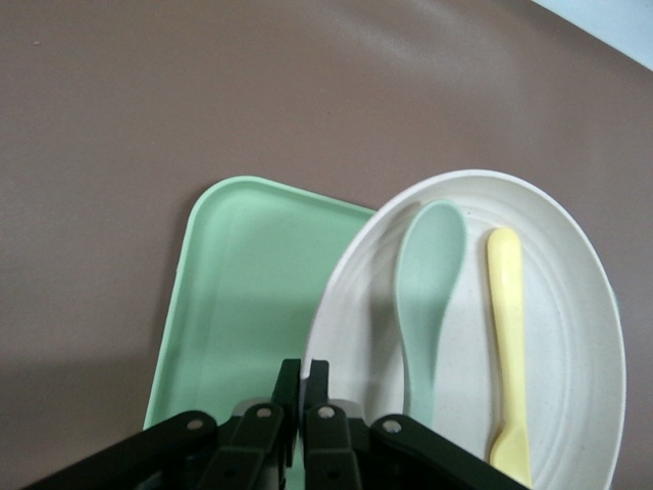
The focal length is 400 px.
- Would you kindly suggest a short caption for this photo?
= Pastel tableware beneath a robot gripper
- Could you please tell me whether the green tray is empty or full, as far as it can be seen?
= The visible part of the green tray is empty.
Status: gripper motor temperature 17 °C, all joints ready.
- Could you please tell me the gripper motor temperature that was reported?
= The reported gripper motor temperature is 17 °C.
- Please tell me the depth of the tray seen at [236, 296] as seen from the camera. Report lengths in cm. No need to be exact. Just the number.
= 23
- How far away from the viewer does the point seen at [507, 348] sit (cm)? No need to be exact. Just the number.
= 19
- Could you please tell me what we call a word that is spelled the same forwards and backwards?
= A palindrome
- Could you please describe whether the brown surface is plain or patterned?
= The brown surface is plain, with a slight sheen in places.
